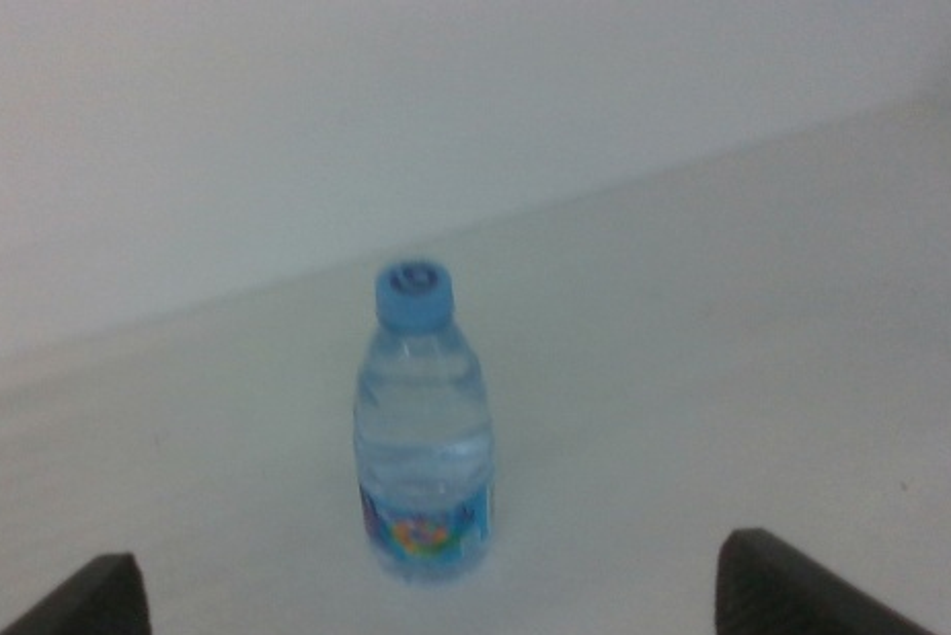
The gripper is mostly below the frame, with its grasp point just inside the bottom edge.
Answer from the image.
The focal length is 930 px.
Prompt: How much more forward travel do the fingers need to be level with the bottle at pixel (424,438), in centimeters? No need to be exact.
Response: 28 cm

